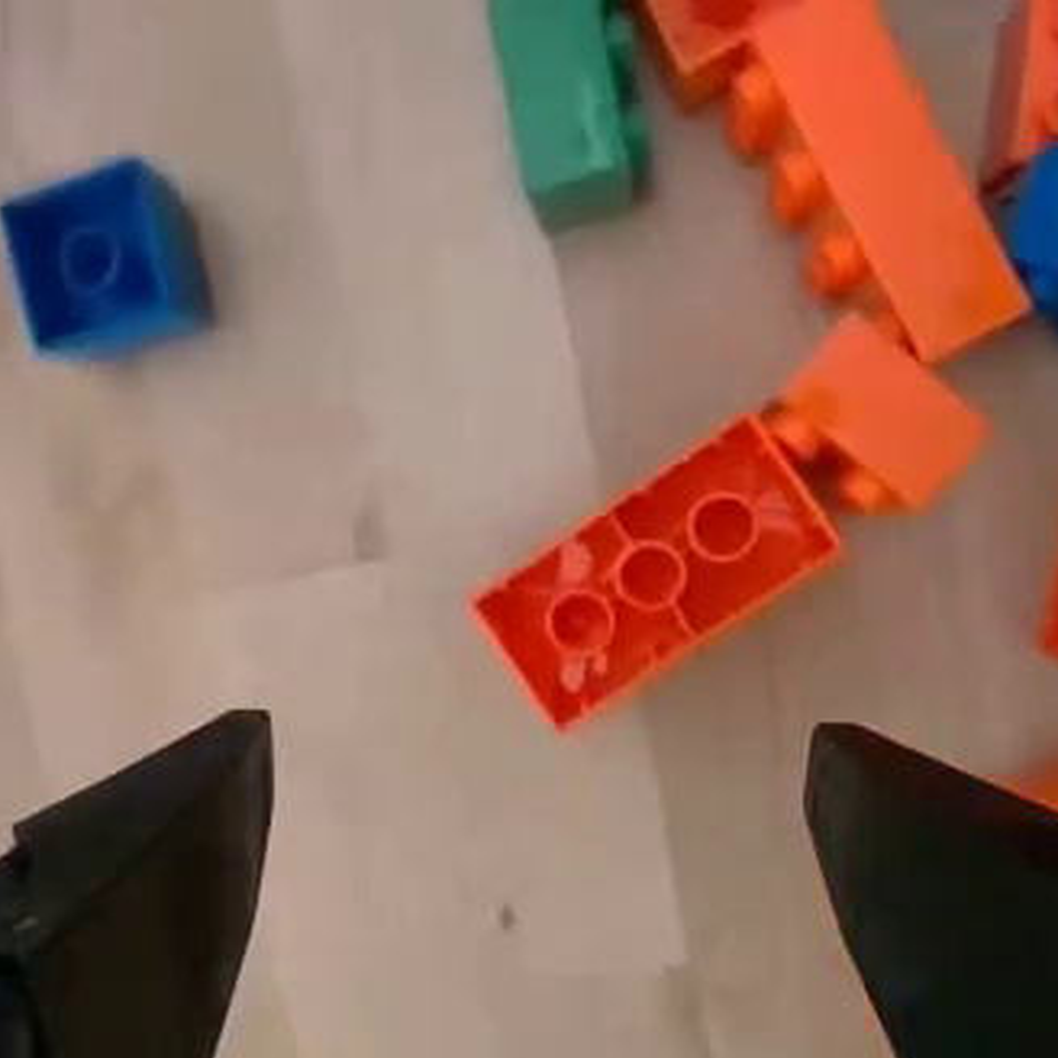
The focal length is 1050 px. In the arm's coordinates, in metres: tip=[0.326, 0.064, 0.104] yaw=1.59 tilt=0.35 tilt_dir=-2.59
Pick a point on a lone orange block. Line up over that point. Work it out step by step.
Lone orange block: pixel (653, 598)
Going straight down, the gripper lands at: (603, 666)
Error right in the image ≈ 0.009 m
Error up in the image ≈ 0.014 m
Image right, in the arm's axes = (cos(yaw), sin(yaw)) = (cos(1.59), sin(1.59)) = (-0.019, 1.000)
Image up, in the arm's axes = (-sin(yaw), cos(yaw)) = (-1.000, -0.019)
Move = error right × image right + error up × image up = 0.009 × (-0.019, 1.000) + 0.014 × (-1.000, -0.019) = (-0.014, 0.009) m
Goal = tip + move = (0.326, 0.064) + (-0.014, 0.009) = (0.312, 0.073) m
Distance to move = √((-0.014)² + 0.009²) = 0.017 m
Lined up to begin with (within 0.02 m)? 0.017 < 0.02, so yes
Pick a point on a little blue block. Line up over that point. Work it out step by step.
Little blue block: pixel (101, 259)
Going straight down, the gripper lands at: (603, 666)
Error right in the image ≈ -0.102 m
Error up in the image ≈ 0.083 m
Image right, in the arm's axes = (cos(yaw), sin(yaw)) = (cos(1.59), sin(1.59)) = (-0.019, 1.000)
Image up, in the arm's axes = (-sin(yaw), cos(yaw)) = (-1.000, -0.019)
Move = error right × image right + error up × image up = -0.102 × (-0.019, 1.000) + 0.083 × (-1.000, -0.019) = (-0.081, -0.104) m
Goal = tip + move = (0.326, 0.064) + (-0.081, -0.104) = (0.245, -0.040) m
Distance to move = √((-0.081)² + (-0.104)²) = 0.132 m
Lined up to begin with (within 0.02 m)? 0.132 ≥ 0.02, so no
